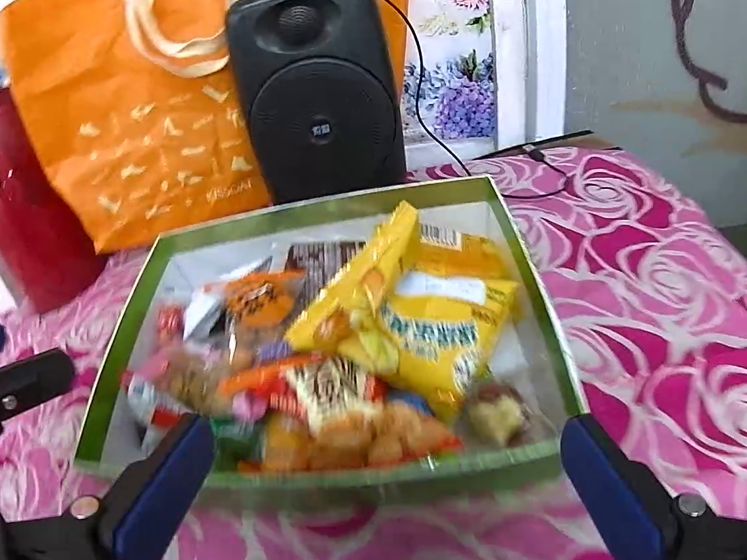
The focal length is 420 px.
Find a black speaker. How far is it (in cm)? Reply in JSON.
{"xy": [311, 65], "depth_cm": 26.9}
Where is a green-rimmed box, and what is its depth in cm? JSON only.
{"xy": [184, 260], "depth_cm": 33.3}
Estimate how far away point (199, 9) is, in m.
0.291
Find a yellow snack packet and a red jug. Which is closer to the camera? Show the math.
Yellow snack packet: pixel (345, 308), depth ≈ 19.8 cm
Red jug: pixel (41, 241), depth ≈ 36.5 cm
Comparison: 19.8 < 36.5
Answer: yellow snack packet
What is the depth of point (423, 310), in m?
0.209
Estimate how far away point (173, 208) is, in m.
0.398
